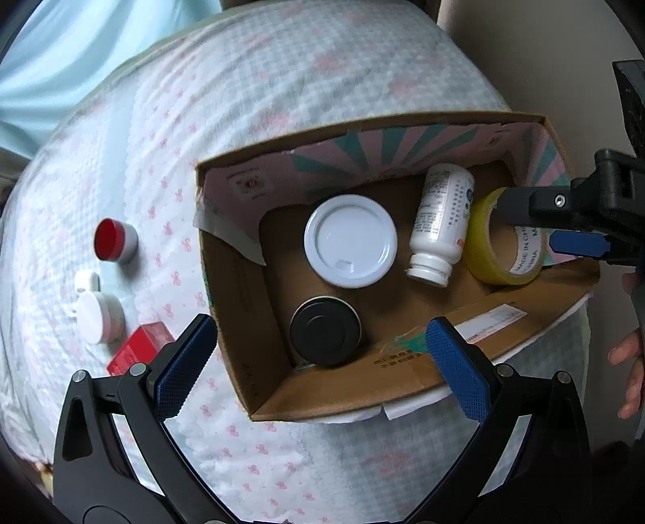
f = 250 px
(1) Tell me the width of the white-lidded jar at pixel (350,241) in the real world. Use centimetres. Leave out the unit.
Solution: 6.9
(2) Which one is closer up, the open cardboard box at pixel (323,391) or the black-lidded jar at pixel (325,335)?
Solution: open cardboard box
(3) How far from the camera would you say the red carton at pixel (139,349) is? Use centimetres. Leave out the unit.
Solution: 19.2
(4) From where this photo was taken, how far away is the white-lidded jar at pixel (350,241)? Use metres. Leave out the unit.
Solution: 0.179
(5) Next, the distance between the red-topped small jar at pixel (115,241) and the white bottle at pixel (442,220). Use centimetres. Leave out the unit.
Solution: 34.0
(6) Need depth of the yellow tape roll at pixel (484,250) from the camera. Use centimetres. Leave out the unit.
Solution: 18.5
